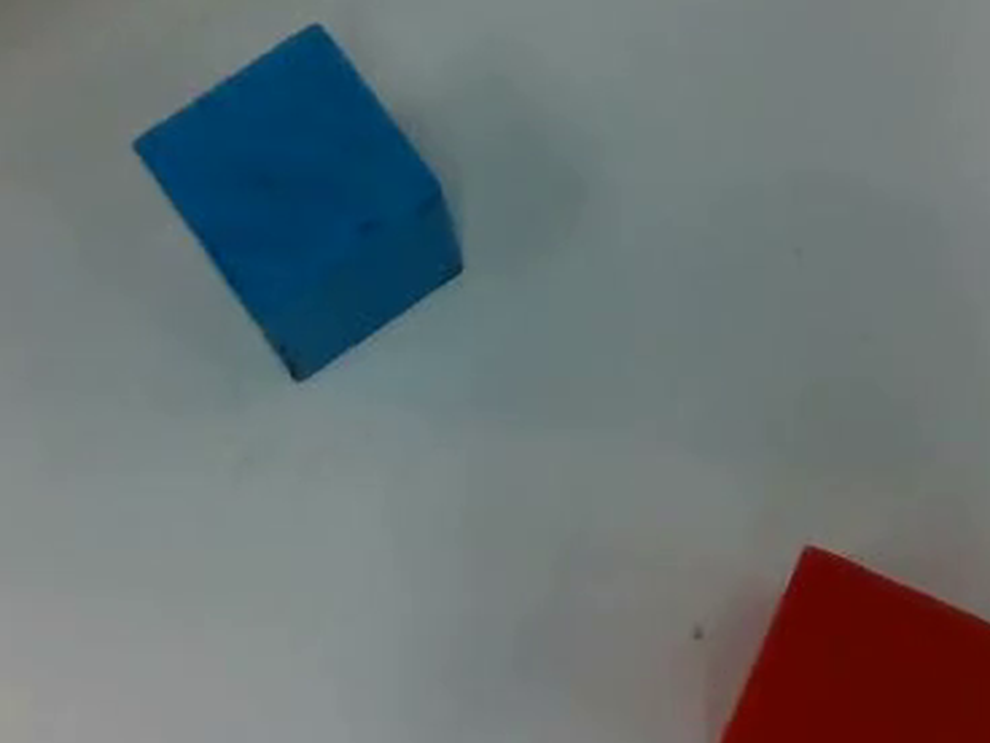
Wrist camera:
What horizontal direction, left or right, takes the red cube at 886,701 to the blue cube at 294,176 in this picture?
left

Starting from the blue cube at 294,176, which way in the image do you go to reach the red cube at 886,701: up or down?
down

Quick one: the blue cube at 294,176 wider than 80 mm?
no

